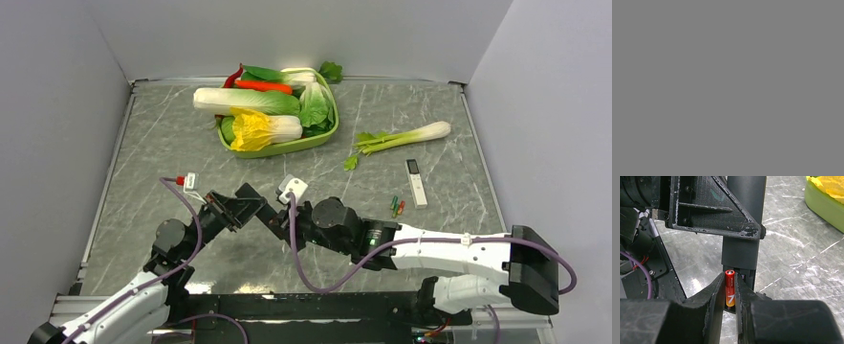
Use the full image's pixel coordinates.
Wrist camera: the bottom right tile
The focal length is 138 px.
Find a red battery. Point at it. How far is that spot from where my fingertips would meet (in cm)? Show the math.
Where the fingertips would meet: at (729, 276), depth ≈ 14.9 cm
Red battery: at (729, 297), depth ≈ 14.7 cm
Forward = object depth - fingertip depth = 14.7 - 14.9 = -0.2 cm
Right of the fingertips ≈ 0.0 cm
Down from the fingertips ≈ 2.2 cm
Distance = √(forward² + right² + down²) = √((-0.2)² + 0.0² + 2.2²) = 2.2 cm
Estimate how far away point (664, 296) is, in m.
0.327
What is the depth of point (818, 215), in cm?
37.0
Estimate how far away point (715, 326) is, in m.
0.105
